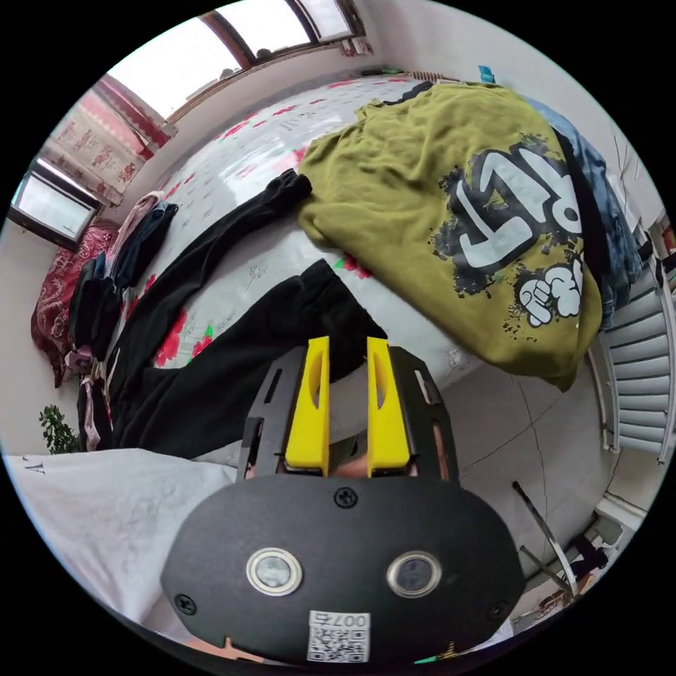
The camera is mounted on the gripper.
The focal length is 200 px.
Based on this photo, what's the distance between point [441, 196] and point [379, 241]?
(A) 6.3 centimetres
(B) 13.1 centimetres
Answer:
B
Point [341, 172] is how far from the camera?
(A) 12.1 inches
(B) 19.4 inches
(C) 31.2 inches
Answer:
A
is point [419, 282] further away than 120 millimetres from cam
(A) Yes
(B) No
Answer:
A
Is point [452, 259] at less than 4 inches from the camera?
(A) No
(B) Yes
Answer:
A
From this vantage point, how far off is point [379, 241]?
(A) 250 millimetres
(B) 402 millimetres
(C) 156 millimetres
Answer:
A
